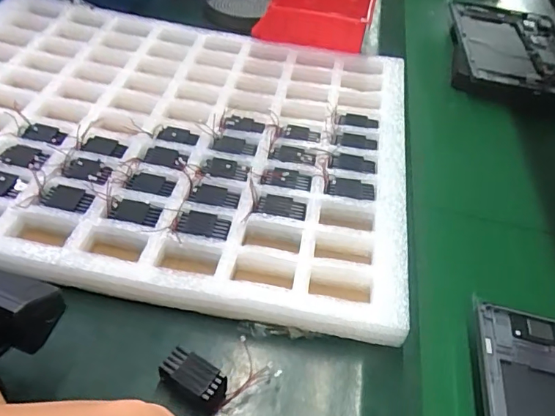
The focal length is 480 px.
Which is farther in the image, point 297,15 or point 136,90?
point 297,15

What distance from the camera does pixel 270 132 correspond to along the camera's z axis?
0.441 m

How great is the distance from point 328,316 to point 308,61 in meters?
0.345

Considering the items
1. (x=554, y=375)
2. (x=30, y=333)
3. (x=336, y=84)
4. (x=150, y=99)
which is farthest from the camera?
(x=336, y=84)

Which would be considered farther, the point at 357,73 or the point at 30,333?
the point at 357,73

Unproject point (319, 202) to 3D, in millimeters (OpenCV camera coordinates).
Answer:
(34, -4, 383)

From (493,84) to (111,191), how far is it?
500 millimetres

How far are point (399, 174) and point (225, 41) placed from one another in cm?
28.4

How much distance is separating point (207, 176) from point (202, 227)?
0.055 meters

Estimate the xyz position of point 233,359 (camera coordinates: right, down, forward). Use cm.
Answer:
(-2.9, 9.9, 31.2)

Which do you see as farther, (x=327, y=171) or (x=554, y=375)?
(x=327, y=171)

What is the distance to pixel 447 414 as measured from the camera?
11.98 inches

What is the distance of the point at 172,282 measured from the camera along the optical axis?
0.318m

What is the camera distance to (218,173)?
0.397 meters

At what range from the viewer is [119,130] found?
0.430 m

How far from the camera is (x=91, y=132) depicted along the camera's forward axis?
0.427 m

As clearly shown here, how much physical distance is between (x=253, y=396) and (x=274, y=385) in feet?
0.050

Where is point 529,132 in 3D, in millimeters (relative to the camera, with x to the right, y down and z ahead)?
(367, -110, 692)

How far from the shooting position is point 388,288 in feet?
1.065

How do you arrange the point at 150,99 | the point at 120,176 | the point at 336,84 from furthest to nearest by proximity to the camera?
the point at 336,84 > the point at 150,99 > the point at 120,176

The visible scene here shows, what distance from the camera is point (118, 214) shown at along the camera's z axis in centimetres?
35.6

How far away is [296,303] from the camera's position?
1.013ft

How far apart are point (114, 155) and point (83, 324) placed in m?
0.152
